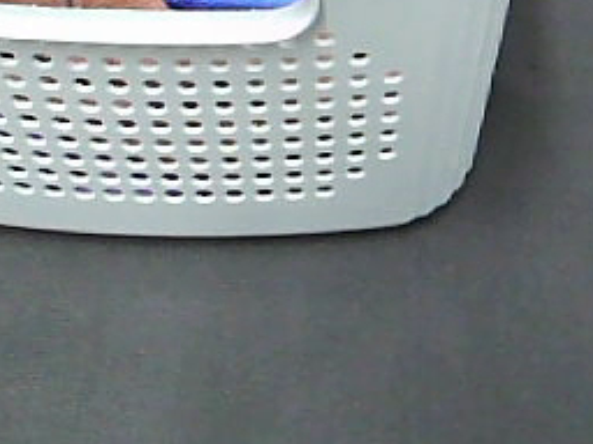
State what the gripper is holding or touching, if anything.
No gripper is visible in view.
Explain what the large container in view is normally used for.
It is normally used for holding and carrying things, such as laundry or household items.
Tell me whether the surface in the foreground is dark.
Yes, it is.
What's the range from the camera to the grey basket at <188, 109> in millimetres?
344 mm.
